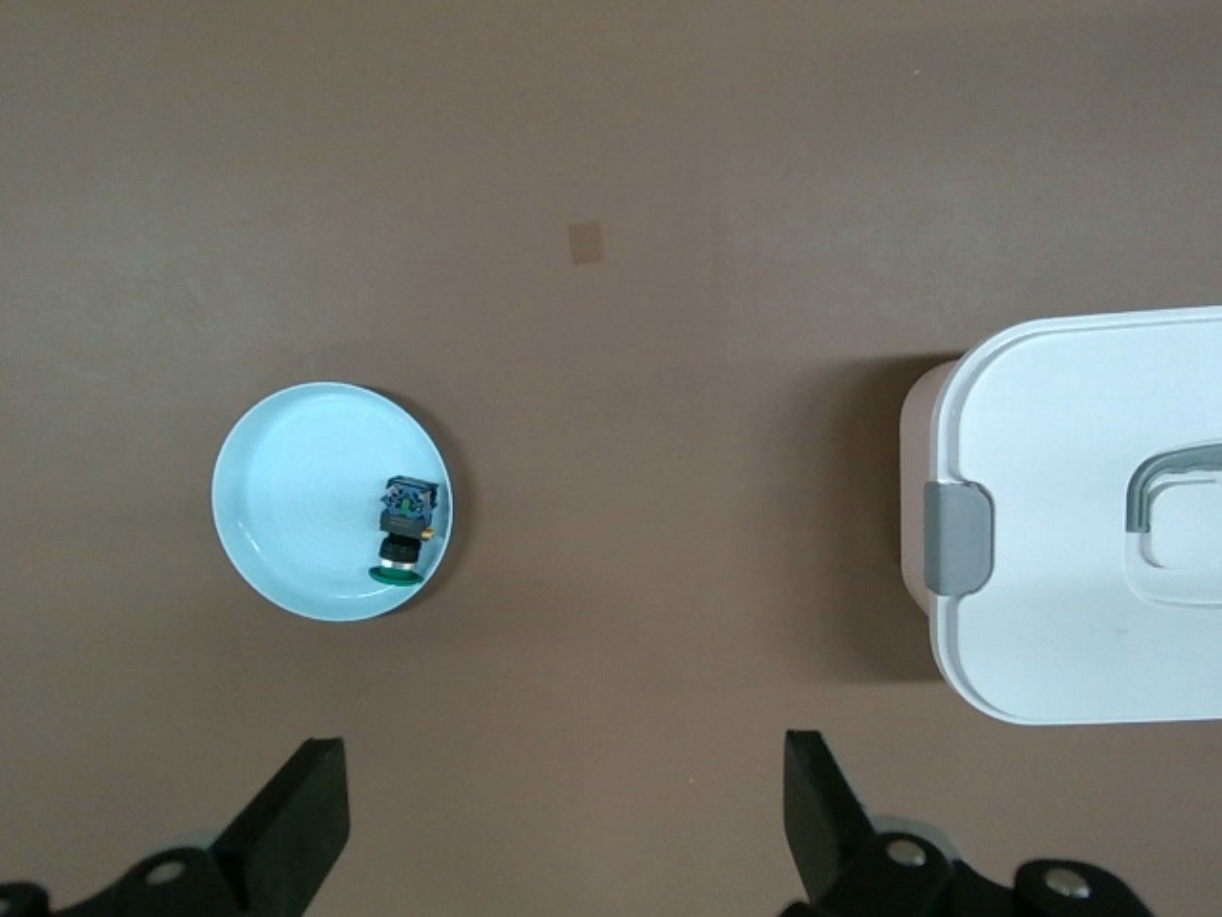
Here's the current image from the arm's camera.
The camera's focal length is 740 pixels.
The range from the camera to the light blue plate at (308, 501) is 579 mm.
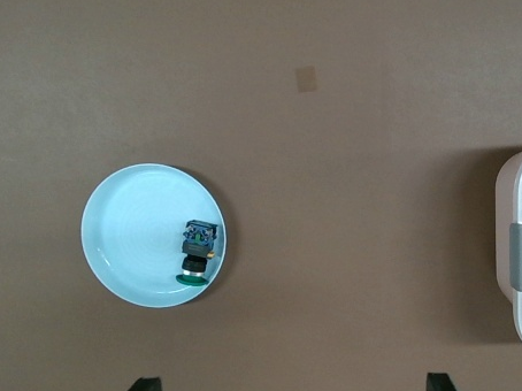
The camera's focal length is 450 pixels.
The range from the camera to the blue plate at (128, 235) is 580 mm.
